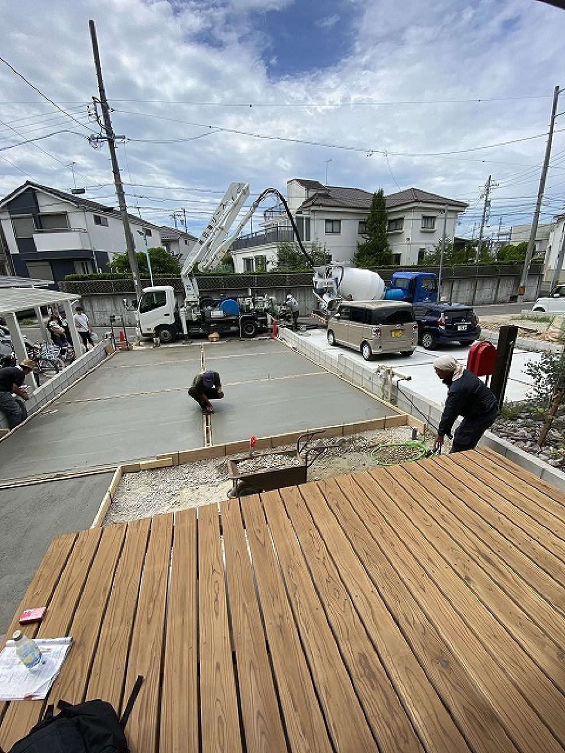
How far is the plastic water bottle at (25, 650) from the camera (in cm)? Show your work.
Endpoints: (16, 630), (37, 668)
True size ≈ 18.6 cm
Size in the image = √((37 − 16)² + (668 − 630)²) = 43 px
Focal length ≈ 330 px
Depth = focal length × true size / size in the image = 330 × 18.6 / 43 = 142.7 cm
